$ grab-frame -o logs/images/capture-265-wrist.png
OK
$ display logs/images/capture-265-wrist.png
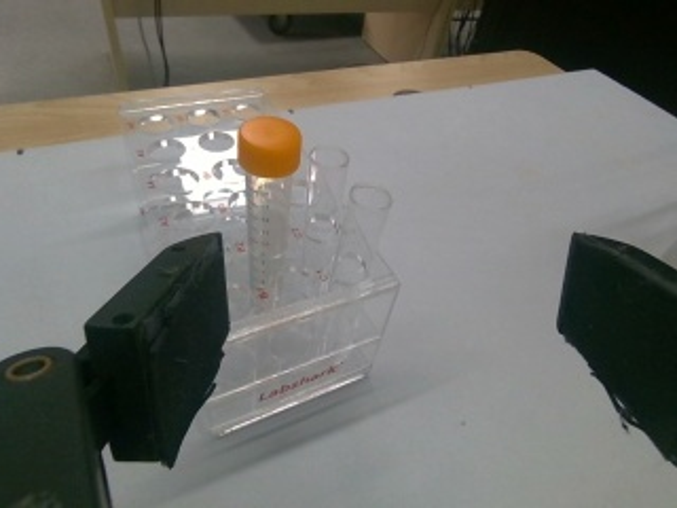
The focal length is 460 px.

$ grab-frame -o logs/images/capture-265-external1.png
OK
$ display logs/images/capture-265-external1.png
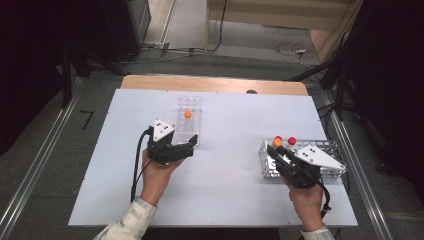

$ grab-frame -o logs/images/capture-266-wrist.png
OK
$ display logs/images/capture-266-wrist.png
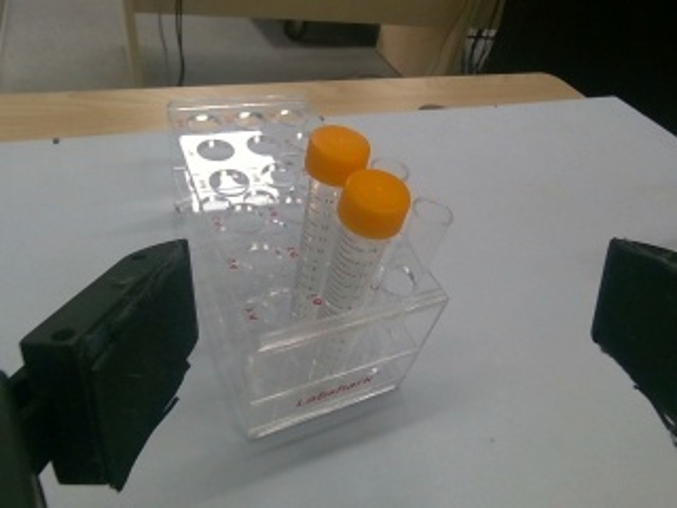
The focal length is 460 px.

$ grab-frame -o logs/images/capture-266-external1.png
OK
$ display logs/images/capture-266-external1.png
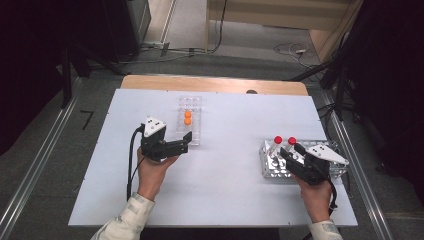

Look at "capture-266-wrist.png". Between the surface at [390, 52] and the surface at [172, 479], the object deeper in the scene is the surface at [390, 52].
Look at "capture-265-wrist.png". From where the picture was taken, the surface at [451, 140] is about 39.4 centimetres away.
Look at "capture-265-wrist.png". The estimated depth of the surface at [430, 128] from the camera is 40.4 centimetres.
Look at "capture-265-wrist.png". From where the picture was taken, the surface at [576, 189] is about 36.7 centimetres away.
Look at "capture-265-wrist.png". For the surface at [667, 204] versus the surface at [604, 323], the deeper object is the surface at [667, 204].
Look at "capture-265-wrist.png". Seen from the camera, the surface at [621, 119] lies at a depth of 46.5 centimetres.
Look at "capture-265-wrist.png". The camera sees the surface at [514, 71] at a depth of 56.8 centimetres.
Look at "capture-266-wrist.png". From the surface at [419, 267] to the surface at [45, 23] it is 231.3 centimetres.
